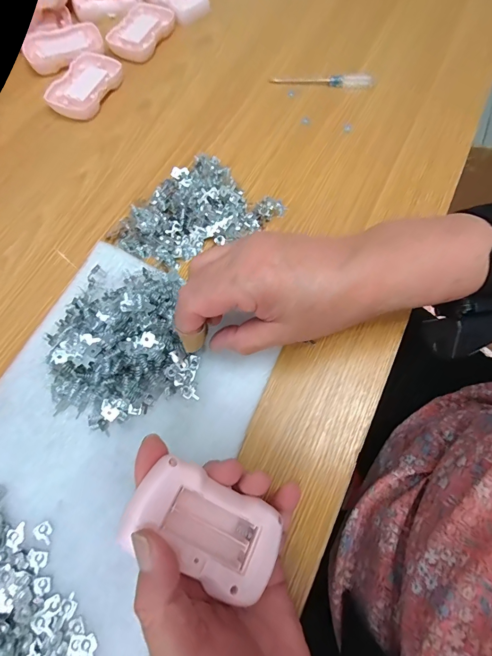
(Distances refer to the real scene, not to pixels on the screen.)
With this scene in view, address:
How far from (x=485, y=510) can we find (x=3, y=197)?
47.4 centimetres

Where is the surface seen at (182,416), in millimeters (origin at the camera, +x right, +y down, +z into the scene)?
(-46, 64, 257)

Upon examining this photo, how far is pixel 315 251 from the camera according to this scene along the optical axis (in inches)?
8.57

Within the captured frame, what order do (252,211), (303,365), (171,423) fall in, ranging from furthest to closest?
(252,211) > (303,365) > (171,423)

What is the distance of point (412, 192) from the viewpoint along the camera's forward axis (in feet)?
1.180

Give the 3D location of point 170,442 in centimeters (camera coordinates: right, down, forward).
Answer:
(-5.4, 8.2, 25.2)

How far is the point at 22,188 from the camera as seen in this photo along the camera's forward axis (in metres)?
0.350

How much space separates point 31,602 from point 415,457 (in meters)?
0.303

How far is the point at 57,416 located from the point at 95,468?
0.159 feet

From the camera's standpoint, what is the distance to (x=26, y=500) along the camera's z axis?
0.784 ft

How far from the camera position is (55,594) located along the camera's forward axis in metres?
0.219

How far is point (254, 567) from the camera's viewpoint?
19.1cm

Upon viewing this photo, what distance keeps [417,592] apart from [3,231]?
44.4 cm

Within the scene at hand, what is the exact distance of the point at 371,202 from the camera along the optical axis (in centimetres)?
35.7

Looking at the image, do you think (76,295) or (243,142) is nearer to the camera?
(76,295)

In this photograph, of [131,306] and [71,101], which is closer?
[131,306]

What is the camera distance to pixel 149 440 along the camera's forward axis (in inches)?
8.33

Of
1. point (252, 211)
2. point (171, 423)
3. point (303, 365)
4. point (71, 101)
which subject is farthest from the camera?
point (71, 101)

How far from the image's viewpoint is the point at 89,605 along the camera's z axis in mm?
220

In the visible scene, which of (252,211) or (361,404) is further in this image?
(252,211)

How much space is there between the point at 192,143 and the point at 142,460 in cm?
32.6

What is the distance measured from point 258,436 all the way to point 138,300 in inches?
5.36

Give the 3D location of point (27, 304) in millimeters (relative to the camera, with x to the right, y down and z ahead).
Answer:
(-189, -21, 305)
